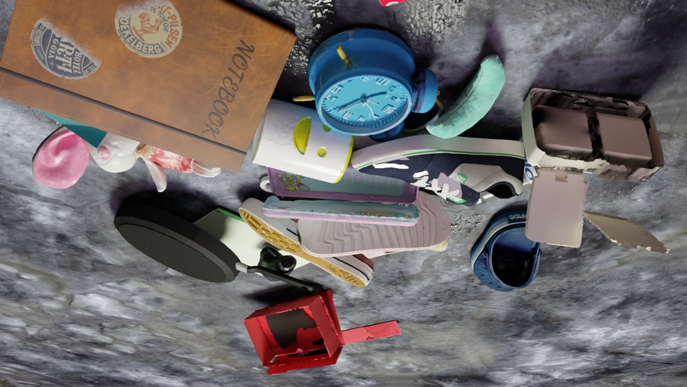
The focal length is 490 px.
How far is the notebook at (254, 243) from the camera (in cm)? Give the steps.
Edge pixels: (209, 212), (297, 268)
Physical size parallel to the image plane ≈ 19.8 cm
Size in pixels = √((297 - 209)² + (268 - 212)²) = 104 px
Distance from the camera = focal length · physical size / size in pixels = 490 · 19.8 / 104 = 93.3 cm
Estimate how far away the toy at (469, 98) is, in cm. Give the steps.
Edge pixels: (499, 57), (433, 135)
Physical size parallel to the image plane ≈ 11.2 cm
Size in pixels = √((499 - 433)² + (135 - 57)²) = 102 px
Distance from the camera = focal length · physical size / size in pixels = 490 · 11.2 / 102 = 53.8 cm
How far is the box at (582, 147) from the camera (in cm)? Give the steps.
Edge pixels: (575, 91), (575, 247)
Physical size parallel to the image plane ≈ 17.5 cm
Size in pixels = 247 - 91 = 156 px
Distance from the camera = focal length · physical size / size in pixels = 490 · 17.5 / 156 = 55.0 cm
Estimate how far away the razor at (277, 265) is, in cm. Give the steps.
Edge pixels: (259, 253), (294, 267)
Physical size parallel to the image plane ≈ 6.7 cm
Size in pixels = √((294 - 259)² + (267 - 253)²) = 38 px
Distance from the camera = focal length · physical size / size in pixels = 490 · 6.7 / 38 = 86.4 cm
